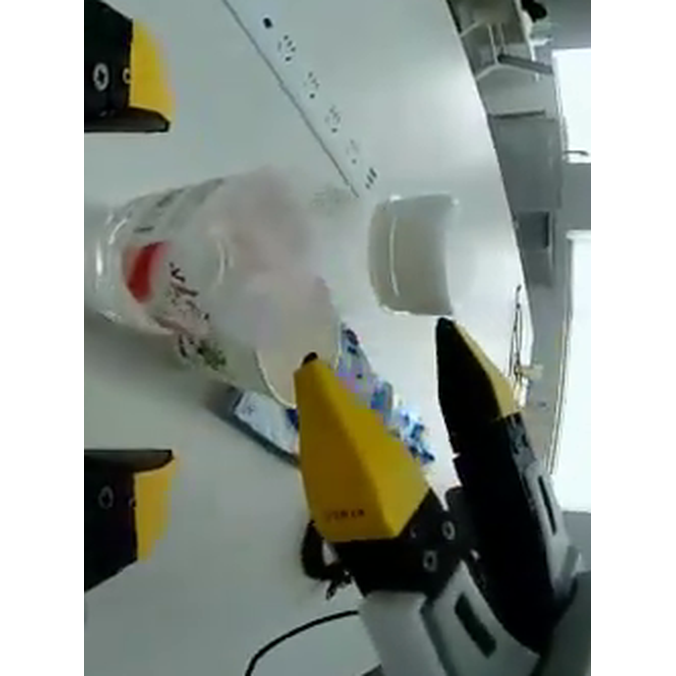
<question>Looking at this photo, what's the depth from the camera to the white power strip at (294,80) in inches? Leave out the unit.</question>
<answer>11.9</answer>
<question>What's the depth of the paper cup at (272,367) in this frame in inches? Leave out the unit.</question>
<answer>8.1</answer>
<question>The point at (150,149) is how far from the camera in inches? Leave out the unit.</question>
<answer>8.1</answer>
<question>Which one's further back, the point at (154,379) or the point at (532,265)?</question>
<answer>point at (532,265)</answer>
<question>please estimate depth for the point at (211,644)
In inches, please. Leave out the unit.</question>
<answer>10.4</answer>
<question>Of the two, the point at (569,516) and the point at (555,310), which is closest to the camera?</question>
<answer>point at (569,516)</answer>
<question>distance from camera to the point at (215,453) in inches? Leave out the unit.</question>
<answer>10.7</answer>
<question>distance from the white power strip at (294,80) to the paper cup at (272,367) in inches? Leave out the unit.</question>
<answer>9.5</answer>
